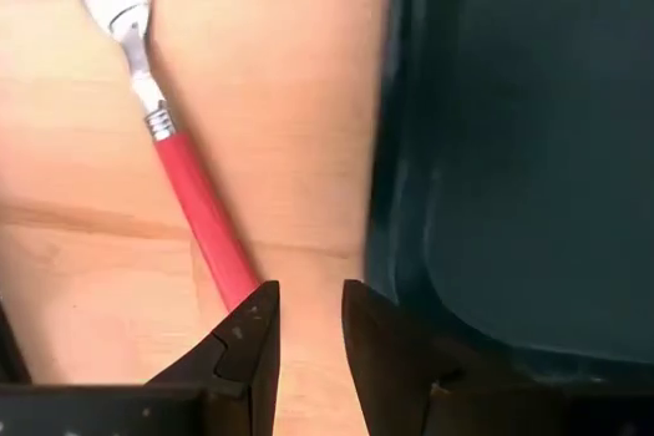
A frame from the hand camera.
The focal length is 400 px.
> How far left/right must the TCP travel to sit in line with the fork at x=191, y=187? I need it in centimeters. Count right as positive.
-4.1
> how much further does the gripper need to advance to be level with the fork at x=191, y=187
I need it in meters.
0.047
